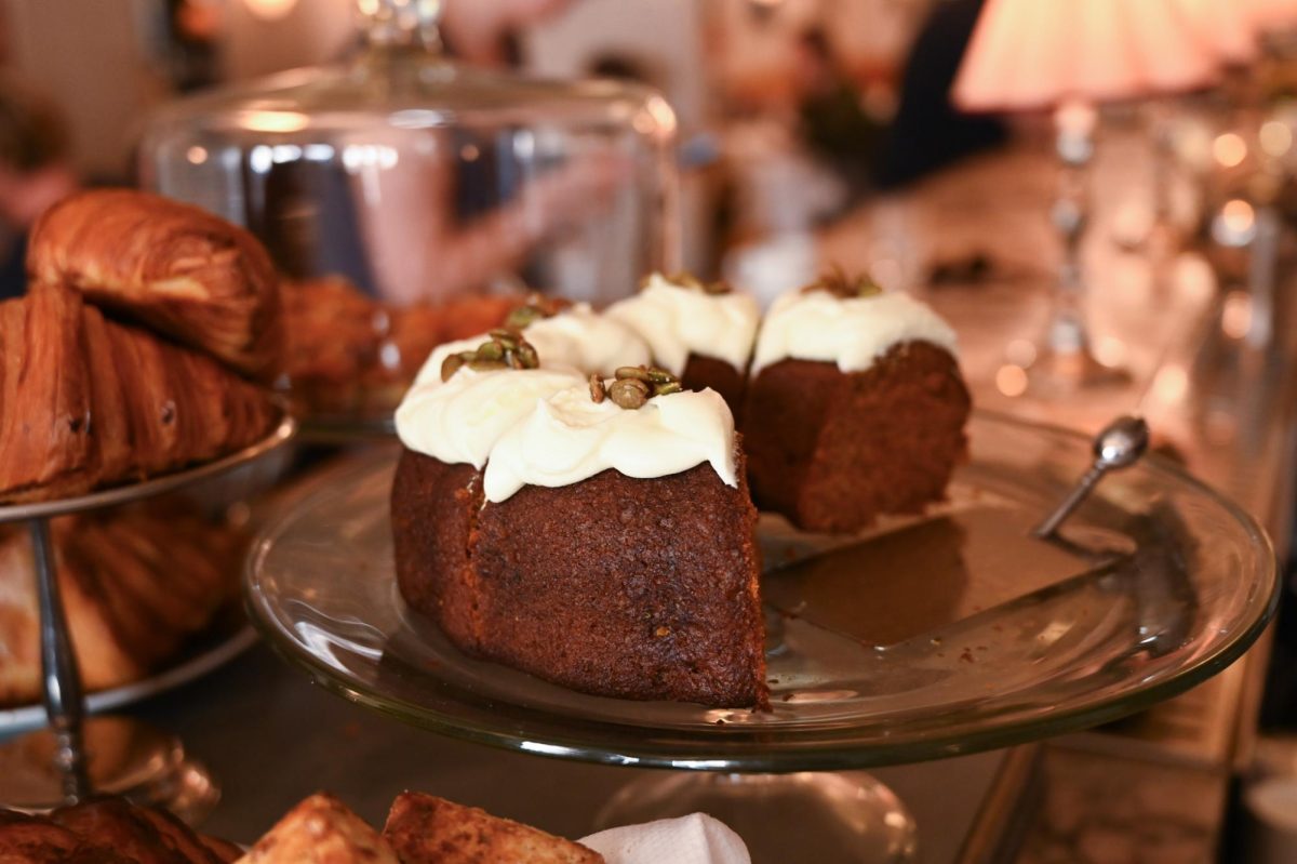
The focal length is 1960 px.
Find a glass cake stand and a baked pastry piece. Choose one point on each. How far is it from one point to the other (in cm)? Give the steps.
Glass cake stand: pixel (830, 640), depth ≈ 60.4 cm
Baked pastry piece: pixel (584, 532), depth ≈ 57.5 cm
Offset across the image ≈ 8.3 cm
Depth offset = 60.4 - 57.5 = 2.9 cm
Distance = √(offset across the image² + depth offset²) = √(8.3² + 2.9²) = 8.8 cm
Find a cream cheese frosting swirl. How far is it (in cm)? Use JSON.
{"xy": [612, 440], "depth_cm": 57.0}
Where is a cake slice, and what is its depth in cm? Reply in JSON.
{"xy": [851, 407], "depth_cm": 72.3}
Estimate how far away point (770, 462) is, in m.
0.737
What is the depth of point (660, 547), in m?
0.570
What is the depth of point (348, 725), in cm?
67.7
